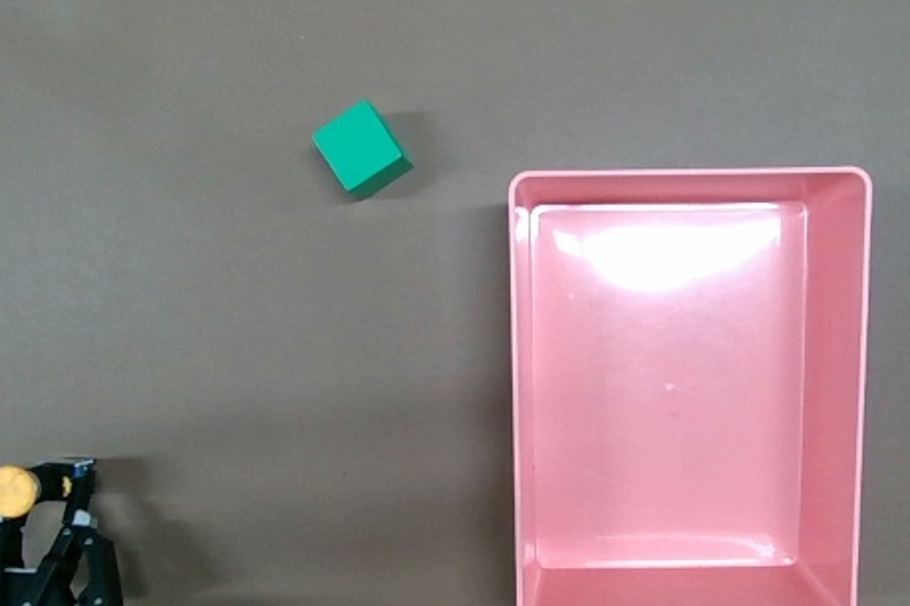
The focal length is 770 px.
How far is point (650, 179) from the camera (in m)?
0.52
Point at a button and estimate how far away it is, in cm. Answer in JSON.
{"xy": [6, 491], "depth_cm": 54.0}
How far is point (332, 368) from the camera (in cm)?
62.9
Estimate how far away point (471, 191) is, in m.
0.61
